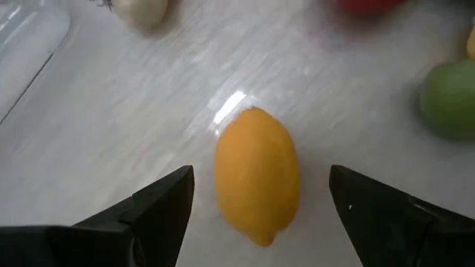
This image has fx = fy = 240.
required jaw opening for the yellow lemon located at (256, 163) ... 4.8cm
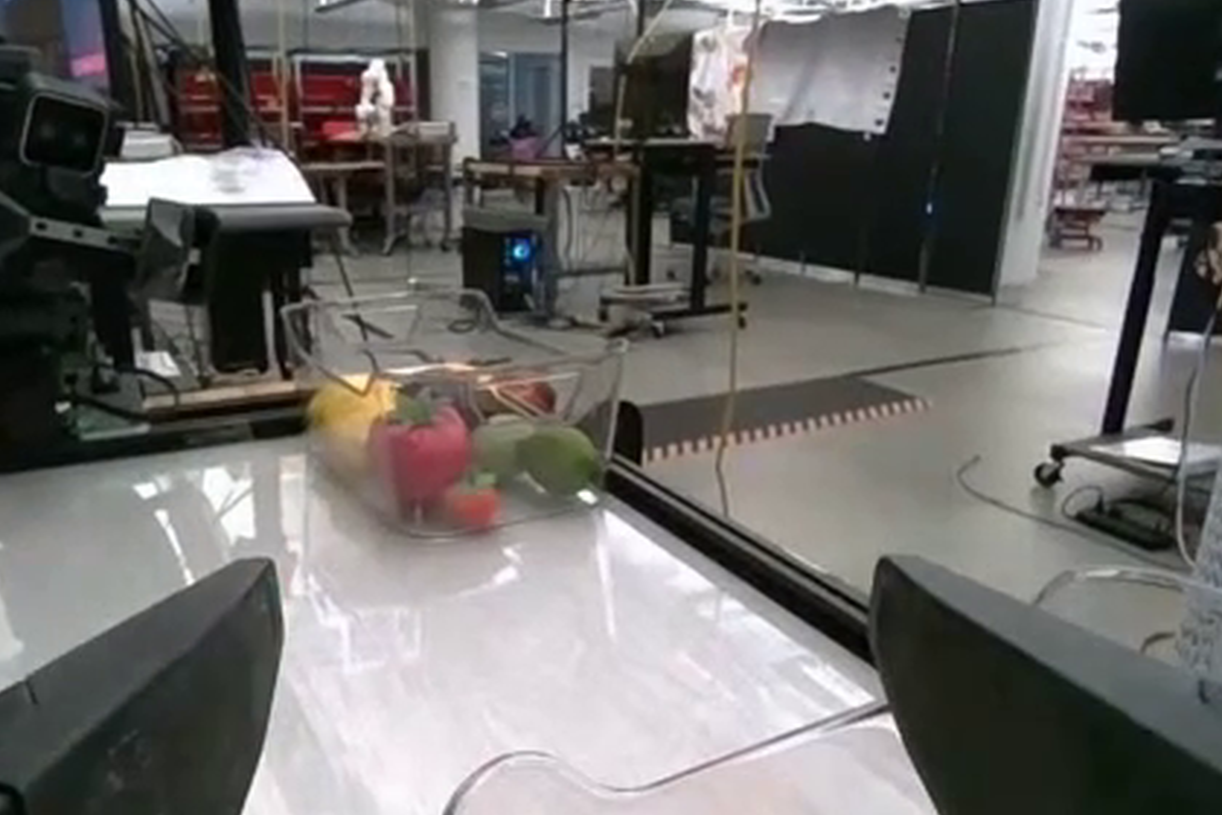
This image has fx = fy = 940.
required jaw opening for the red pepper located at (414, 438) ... 5.9cm
